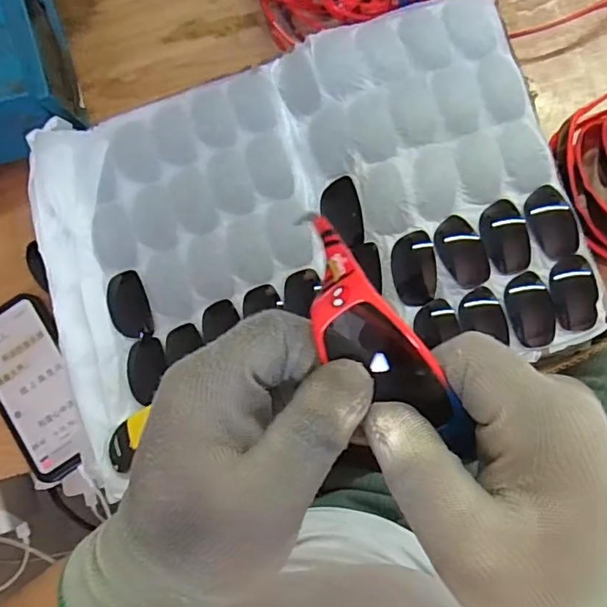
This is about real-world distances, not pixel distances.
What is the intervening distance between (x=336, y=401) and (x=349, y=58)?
1.118 ft

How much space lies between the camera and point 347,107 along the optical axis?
42.6 centimetres

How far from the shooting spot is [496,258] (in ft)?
1.374

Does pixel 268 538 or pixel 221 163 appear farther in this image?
pixel 221 163

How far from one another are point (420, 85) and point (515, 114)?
7.7cm

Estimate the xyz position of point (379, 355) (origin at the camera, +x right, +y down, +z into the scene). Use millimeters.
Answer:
(31, 21, 211)

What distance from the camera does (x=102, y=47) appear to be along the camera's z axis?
562 millimetres

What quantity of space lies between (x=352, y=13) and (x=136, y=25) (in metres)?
0.235

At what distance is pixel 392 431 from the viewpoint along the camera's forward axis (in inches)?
7.01

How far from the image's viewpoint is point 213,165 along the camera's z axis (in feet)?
1.468

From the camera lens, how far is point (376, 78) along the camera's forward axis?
1.395 ft

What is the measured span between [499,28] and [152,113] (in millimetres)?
287

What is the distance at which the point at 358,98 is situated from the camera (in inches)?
16.73

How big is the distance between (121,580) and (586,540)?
0.514 feet

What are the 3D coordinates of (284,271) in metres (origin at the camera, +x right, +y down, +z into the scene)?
(-0.013, -0.024, 0.419)

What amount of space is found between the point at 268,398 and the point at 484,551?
0.290 feet

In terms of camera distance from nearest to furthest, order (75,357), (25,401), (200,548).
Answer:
1. (200,548)
2. (75,357)
3. (25,401)

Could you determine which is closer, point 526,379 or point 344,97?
point 526,379

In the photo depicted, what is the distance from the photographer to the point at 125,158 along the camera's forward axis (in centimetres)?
46.1

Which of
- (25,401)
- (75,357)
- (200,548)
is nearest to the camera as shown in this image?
(200,548)

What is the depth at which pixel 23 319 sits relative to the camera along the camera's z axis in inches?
20.20

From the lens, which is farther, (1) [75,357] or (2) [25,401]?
(2) [25,401]

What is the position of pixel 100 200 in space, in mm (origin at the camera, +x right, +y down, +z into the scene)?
(-165, -84, 457)
